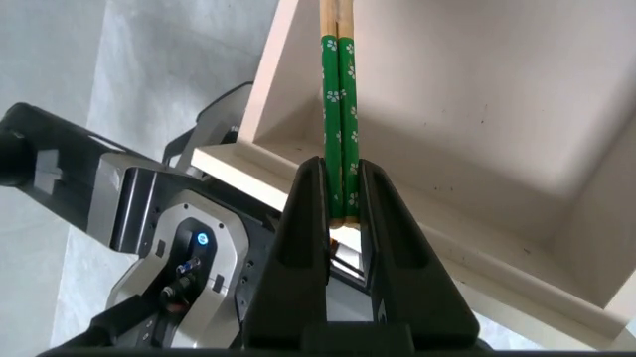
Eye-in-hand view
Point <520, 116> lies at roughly 36.1 centimeters from the camera.
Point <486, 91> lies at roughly 36.9 centimeters from the camera.
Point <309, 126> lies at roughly 43.5 centimeters from the camera.
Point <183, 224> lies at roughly 41.8 centimeters from the camera.
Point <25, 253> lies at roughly 119.5 centimeters from the camera.
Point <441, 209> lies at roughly 36.9 centimeters from the camera.
